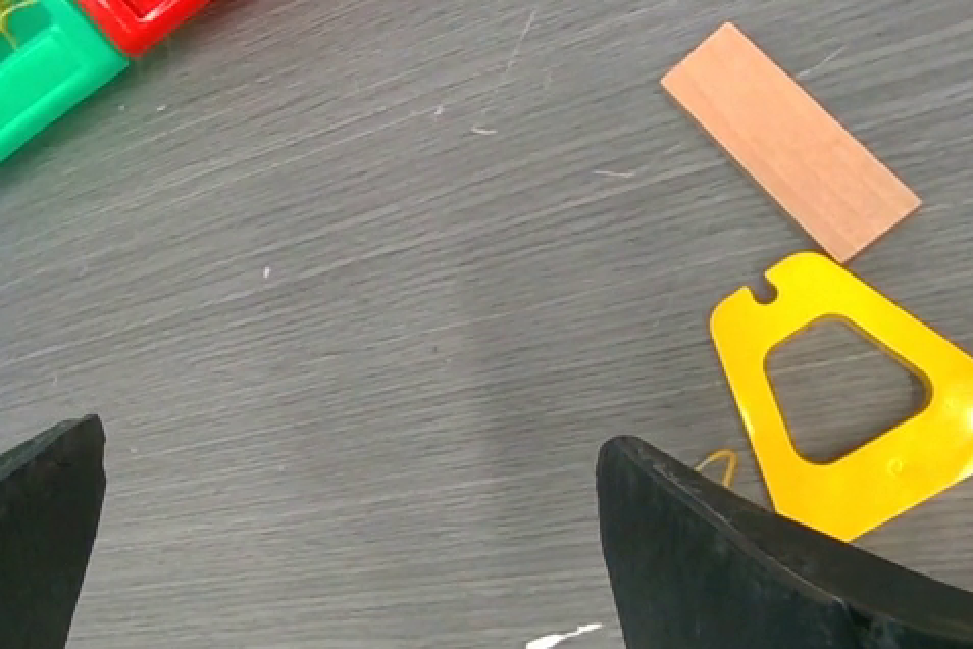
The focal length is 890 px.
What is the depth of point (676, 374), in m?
0.26
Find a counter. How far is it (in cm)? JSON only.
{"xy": [413, 323], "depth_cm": 30.5}
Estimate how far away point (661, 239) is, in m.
0.27
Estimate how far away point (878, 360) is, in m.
0.24
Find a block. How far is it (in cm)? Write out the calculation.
Position in the image: (790, 164)
Edges: (696, 49), (883, 235)
Span in pixels = √((883 − 696)² + (235 − 49)²) = 264 px
Physical span ≈ 7.4 cm
Depth = focal length × physical span ÷ span in pixels = 890 × 7.4 ÷ 264 = 24.9 cm
